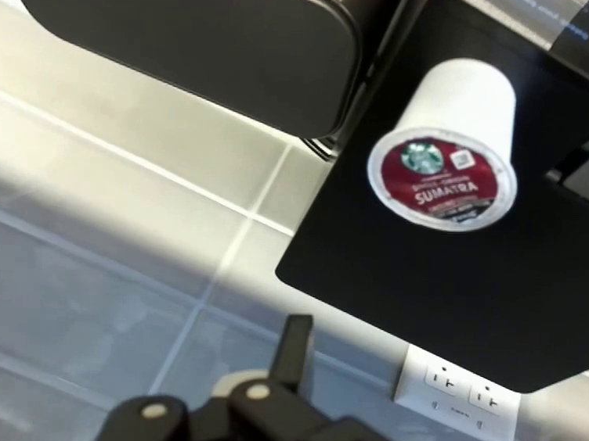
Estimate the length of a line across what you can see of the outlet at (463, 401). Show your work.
Real size ≈ 12.4 cm
Edge pixels: (400, 372), (516, 425)
Apparent size = sqrt((516 - 400)^2 + (425 - 372)^2) = 128 px
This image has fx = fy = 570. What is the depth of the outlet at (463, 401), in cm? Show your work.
Depth = focal length * real size / apparent size = 570 * 12.4 / 128 = 55.2 cm
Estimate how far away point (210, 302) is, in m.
0.485
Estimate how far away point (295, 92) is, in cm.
38.5
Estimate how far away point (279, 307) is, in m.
0.504
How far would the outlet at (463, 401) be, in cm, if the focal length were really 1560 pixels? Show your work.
Depth = focal length * real size / apparent size = 1560 * 12.4 / 128 = 151.1 cm
